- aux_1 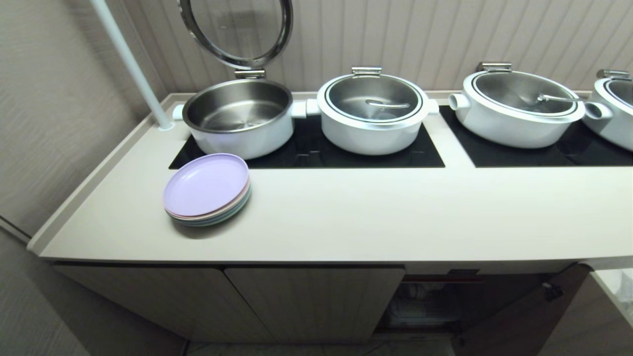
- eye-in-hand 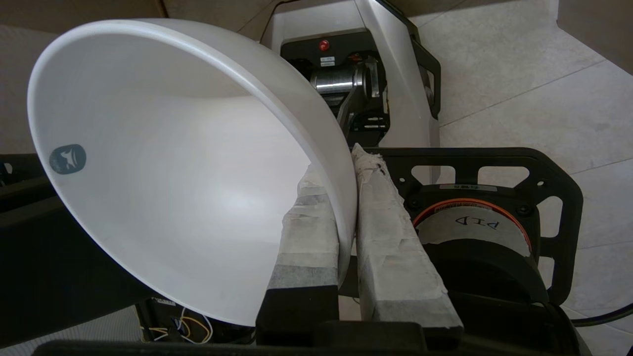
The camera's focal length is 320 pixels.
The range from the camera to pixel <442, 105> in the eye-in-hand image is 109.5cm.
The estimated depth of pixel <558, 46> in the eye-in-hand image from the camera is 90.2cm.
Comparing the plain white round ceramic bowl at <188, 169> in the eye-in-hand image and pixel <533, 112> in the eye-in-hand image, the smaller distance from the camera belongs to the plain white round ceramic bowl at <188, 169> in the eye-in-hand image.
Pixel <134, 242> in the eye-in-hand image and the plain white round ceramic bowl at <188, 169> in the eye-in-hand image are 5.3cm apart.
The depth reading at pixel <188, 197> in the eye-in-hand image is 19.8cm.
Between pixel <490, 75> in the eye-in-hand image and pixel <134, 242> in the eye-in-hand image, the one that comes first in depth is pixel <134, 242> in the eye-in-hand image.
